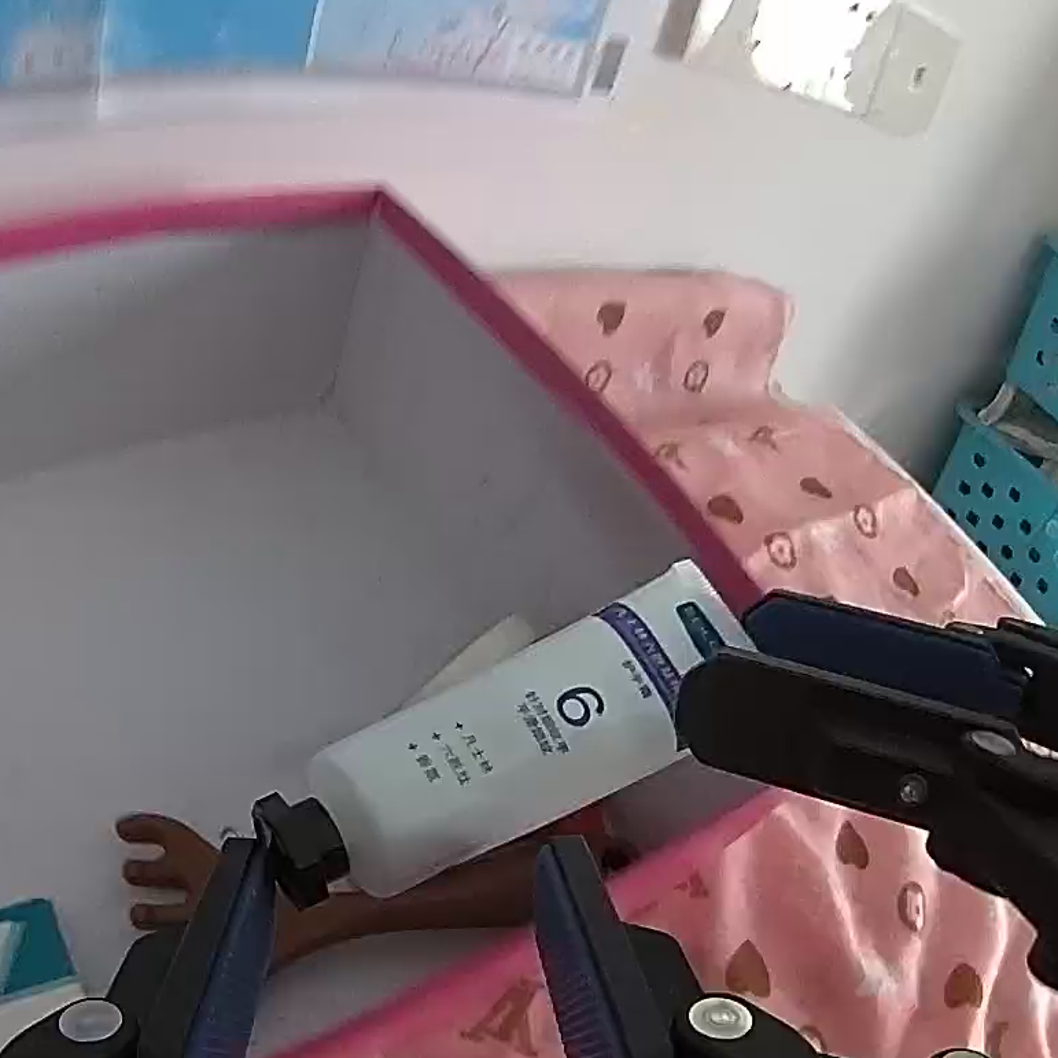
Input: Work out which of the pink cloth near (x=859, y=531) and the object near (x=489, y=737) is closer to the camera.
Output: object near (x=489, y=737)
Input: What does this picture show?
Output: Black grippers hold a white tube with a black cap over an open pink-rimmed box, which sits on a pink patterned cloth with a doll's arm visible inside.
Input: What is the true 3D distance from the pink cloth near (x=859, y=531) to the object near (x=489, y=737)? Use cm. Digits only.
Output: 35
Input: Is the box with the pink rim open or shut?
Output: Open
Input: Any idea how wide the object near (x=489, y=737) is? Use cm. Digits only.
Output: 3
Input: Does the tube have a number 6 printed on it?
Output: Yes, it does
